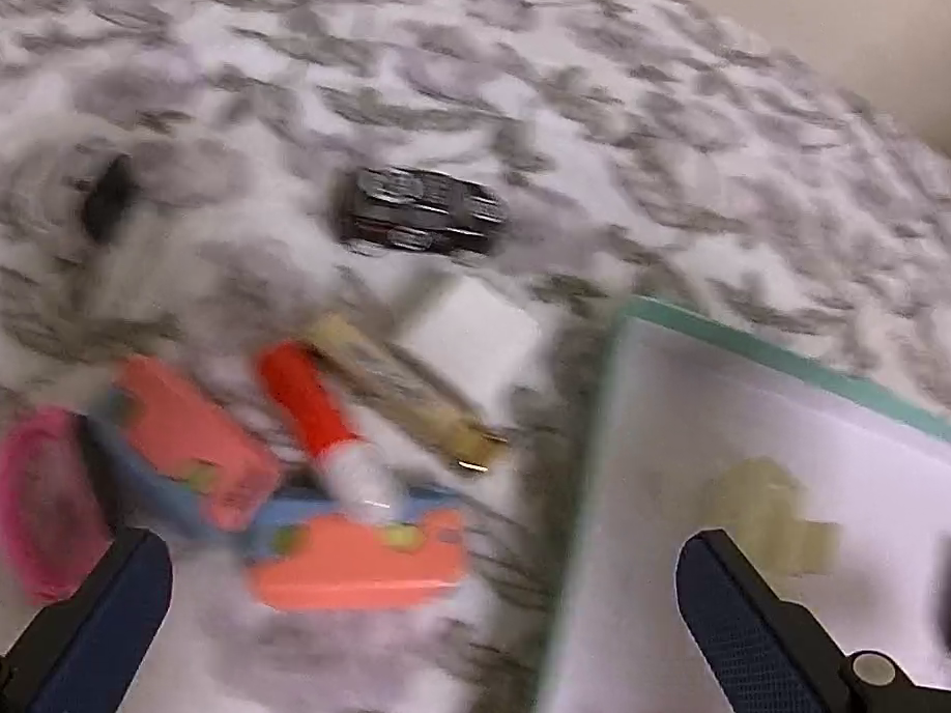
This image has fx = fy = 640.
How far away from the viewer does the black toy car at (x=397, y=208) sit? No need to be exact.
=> approximately 10in
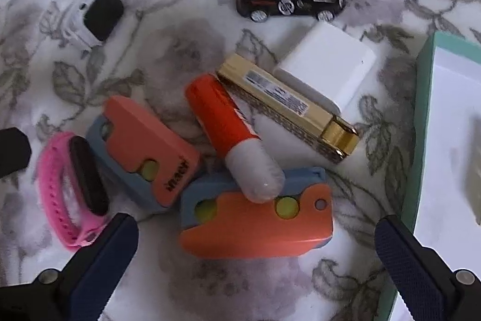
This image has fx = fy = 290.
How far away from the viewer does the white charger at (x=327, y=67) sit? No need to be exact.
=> approximately 5in
